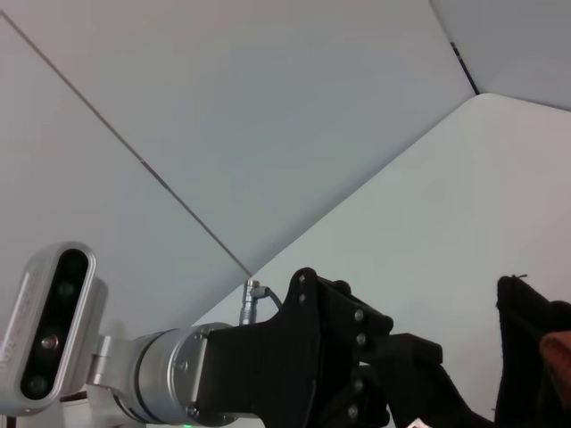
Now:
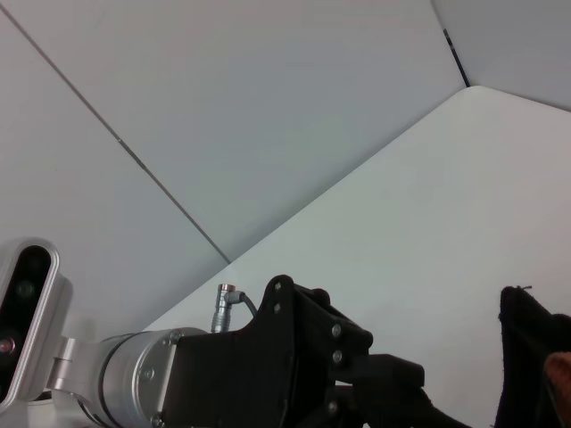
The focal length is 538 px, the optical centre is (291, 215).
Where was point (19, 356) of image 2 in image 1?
[62, 351]
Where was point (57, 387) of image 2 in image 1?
[96, 382]
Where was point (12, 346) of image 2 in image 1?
[56, 342]
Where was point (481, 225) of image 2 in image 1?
[494, 227]
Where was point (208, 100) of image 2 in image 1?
[224, 118]
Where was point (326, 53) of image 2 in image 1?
[336, 68]
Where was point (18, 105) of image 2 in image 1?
[46, 130]
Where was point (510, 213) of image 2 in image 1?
[523, 214]
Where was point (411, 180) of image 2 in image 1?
[425, 187]
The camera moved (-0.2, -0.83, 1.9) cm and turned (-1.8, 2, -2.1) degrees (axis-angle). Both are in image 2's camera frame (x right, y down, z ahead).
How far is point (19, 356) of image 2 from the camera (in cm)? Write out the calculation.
In image 1: (62, 351)
Lens distortion: small
Without the rotation = (62, 351) rotated by (1.8, -2, 2.1) degrees = (37, 326)
Parallax in y = 326 - 356 = -30 px
Pixels from centre = 326 - 215 = 111 px
Depth = (focal length * move down - pixels from centre * move ahead) / parallax = (538 * (-0.83) - 111 * 1.9) / (-30) = (-446.54 - 210.9) / (-30) = -657.44 / (-30) = 21.9 cm
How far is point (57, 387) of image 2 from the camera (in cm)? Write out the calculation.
In image 1: (96, 382)
Lens distortion: small
Without the rotation = (96, 382) rotated by (1.8, -2, 2.1) degrees = (71, 358)
Parallax in y = 358 - 387 = -29 px
Pixels from centre = 358 - 215 = 143 px
Depth = (focal length * move down - pixels from centre * move ahead) / parallax = (538 * (-0.83) - 143 * 1.9) / (-29) = (-446.54 - 271.7) / (-29) = -718.24 / (-29) = 24.8 cm
